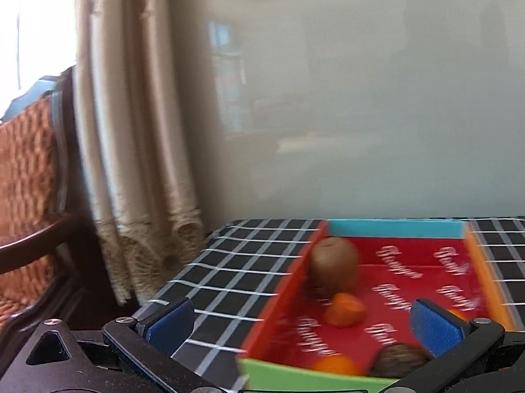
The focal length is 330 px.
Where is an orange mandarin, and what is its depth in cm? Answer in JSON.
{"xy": [344, 310], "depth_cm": 28.0}
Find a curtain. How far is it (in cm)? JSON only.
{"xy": [136, 114], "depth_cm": 52.1}
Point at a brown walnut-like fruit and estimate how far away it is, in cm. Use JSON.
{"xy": [399, 358], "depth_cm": 19.9}
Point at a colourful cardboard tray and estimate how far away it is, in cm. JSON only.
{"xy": [291, 287], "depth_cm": 26.6}
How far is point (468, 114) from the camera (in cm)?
47.9
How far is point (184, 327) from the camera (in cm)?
11.9
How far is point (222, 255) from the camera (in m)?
0.457
